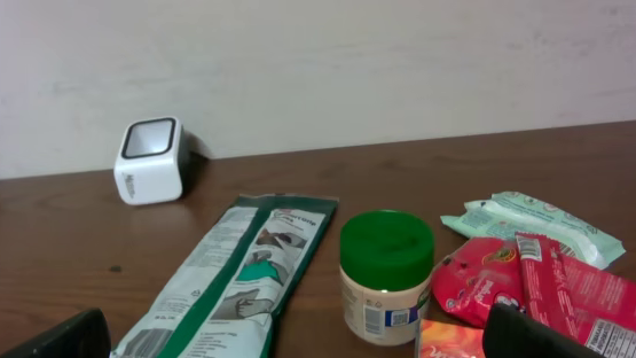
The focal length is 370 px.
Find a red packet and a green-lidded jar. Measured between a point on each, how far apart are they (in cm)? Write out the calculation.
Red packet: at (550, 309), depth ≈ 24.5 cm
Green-lidded jar: at (387, 239), depth ≈ 25.7 cm
Offset in the image plane ≈ 11.6 cm
Depth offset = 25.7 − 24.5 = 1.2 cm
Total distance = √(offset in the image plane² + depth offset²) = √(11.6² + 1.2²) = 11.7 cm
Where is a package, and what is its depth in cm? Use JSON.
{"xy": [504, 216], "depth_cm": 35.9}
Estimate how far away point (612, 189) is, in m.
0.421
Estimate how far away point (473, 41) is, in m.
0.528
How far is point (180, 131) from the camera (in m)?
0.543
